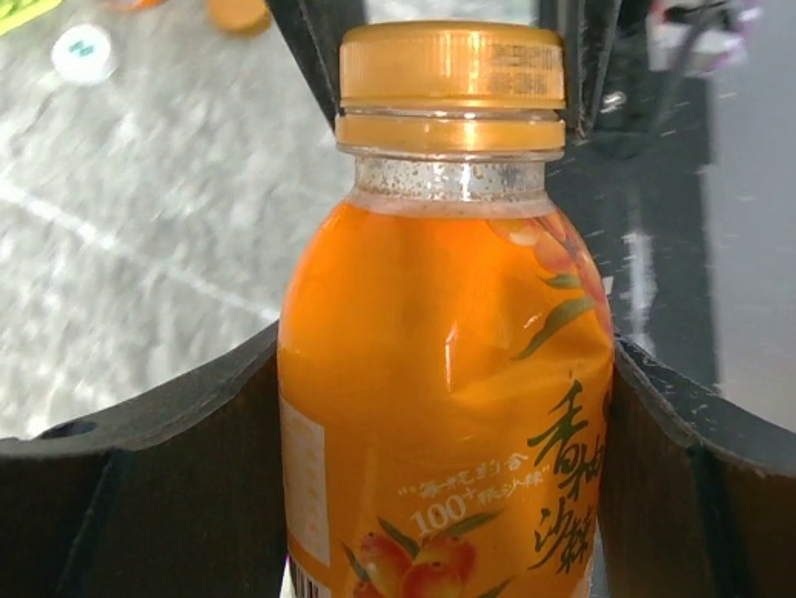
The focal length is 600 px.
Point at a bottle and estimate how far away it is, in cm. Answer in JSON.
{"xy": [446, 328], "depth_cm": 8.7}
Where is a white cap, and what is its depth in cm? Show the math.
Pixel: (82, 54)
Edges: (51, 54), (112, 54)
Apparent size = 112 - 51 = 61 px
Physical size ≈ 3.4 cm
Distance from the camera = focal length · physical size / apparent size = 600 · 3.4 / 61 = 33.4 cm
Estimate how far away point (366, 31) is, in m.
0.092
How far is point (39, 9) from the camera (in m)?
0.358
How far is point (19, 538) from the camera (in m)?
0.030
